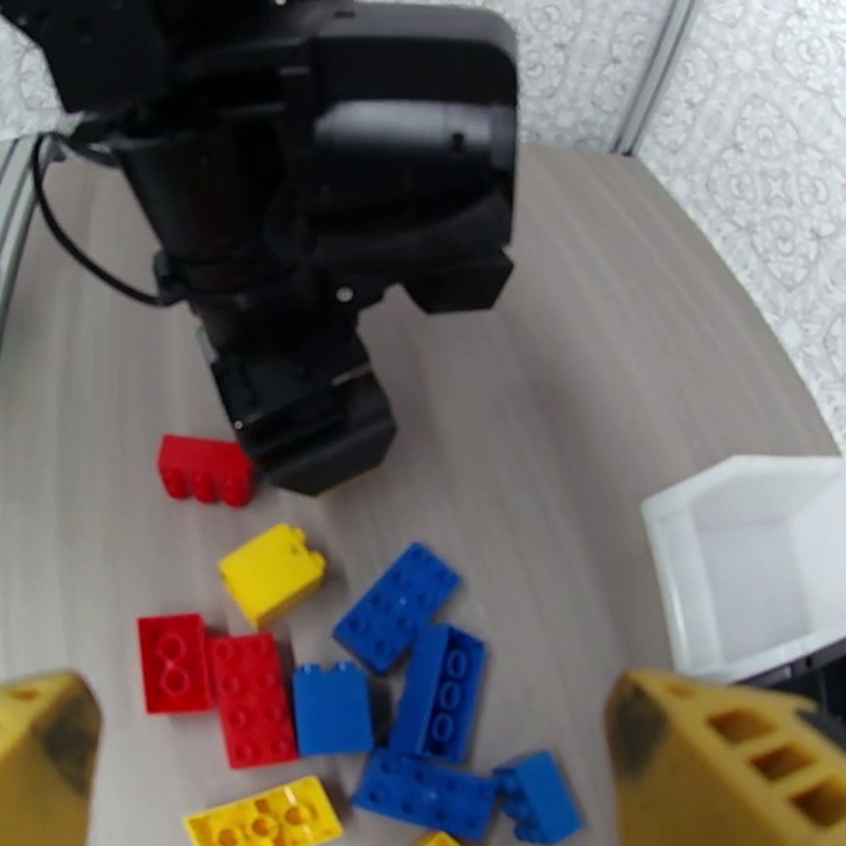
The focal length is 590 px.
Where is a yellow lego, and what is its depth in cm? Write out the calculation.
Pixel: (270, 572)
Edges: (234, 599), (309, 548)
Apparent size = sqrt((309 - 234)^2 + (599 - 548)^2) = 91 px
Physical size: about 4.2 cm
Distance from the camera = focal length * physical size / apparent size = 590 * 4.2 / 91 = 27.2 cm
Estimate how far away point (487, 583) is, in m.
0.304
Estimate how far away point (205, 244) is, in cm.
17.1
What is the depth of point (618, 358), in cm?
41.4
